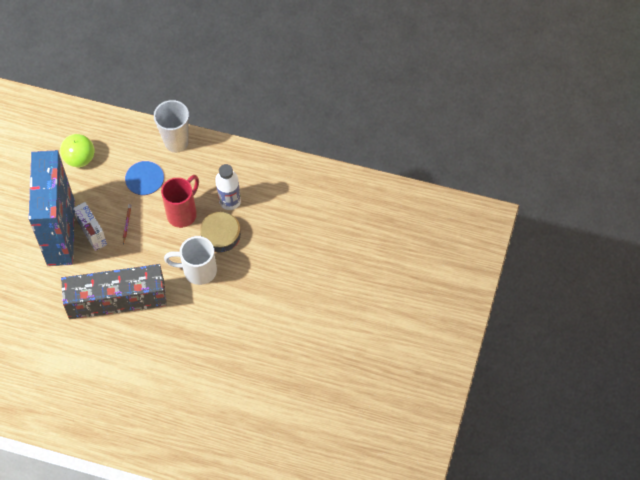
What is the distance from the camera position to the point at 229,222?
3.305 metres

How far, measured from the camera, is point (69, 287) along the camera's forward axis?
3.195m

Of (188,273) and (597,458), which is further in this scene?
(597,458)

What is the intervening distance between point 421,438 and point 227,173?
685mm

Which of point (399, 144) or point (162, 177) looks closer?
point (162, 177)

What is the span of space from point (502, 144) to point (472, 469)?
3.009 ft

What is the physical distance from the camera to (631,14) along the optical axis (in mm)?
4319

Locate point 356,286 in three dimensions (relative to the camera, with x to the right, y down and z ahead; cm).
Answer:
(7.7, 9.8, 326.7)

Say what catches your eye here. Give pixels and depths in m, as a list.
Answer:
- mug (180, 200): 3.362 m

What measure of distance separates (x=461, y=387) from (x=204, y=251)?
2.017 ft

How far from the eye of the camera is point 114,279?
3.201 m

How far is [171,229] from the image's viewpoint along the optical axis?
3339 millimetres

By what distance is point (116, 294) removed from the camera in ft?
10.449

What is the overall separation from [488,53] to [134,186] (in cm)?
130.3

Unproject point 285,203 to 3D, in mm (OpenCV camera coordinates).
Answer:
(-75, -79, 3363)

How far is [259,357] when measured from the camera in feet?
10.485

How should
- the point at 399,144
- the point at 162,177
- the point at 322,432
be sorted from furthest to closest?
the point at 399,144, the point at 162,177, the point at 322,432

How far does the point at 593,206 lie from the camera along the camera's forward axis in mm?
4039
